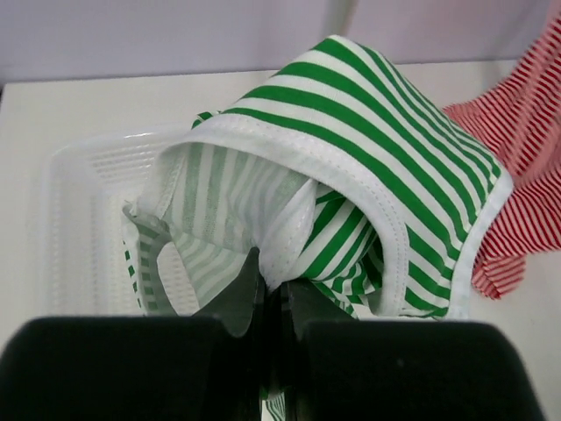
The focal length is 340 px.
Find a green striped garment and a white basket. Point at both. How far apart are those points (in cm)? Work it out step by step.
Green striped garment: at (334, 170), depth ~ 9.9 cm
White basket: at (98, 173), depth ~ 52.4 cm
Difference across the image ~ 30.2 cm
Depth difference = 52.4 - 9.9 = 42.5 cm
Distance = sqrt(difference across the image**2 + depth difference**2) = sqrt(30.2**2 + 42.5**2) = 52.1 cm
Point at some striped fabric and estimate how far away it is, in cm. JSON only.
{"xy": [514, 118], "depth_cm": 60.6}
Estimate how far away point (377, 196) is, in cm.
10.4
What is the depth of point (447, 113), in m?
0.647
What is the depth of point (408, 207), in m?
0.115
